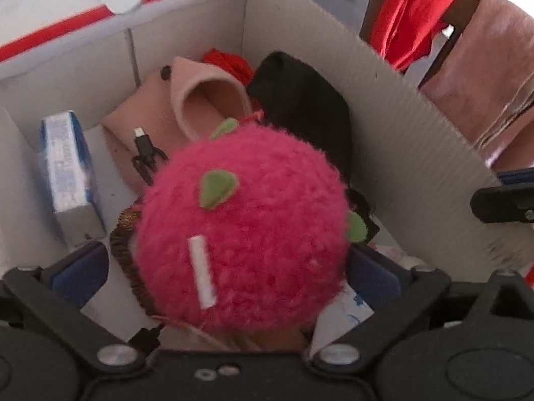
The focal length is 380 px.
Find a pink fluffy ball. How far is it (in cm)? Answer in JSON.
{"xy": [245, 233], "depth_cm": 12.5}
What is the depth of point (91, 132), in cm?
28.5
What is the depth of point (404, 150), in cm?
20.4
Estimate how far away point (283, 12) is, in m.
0.248
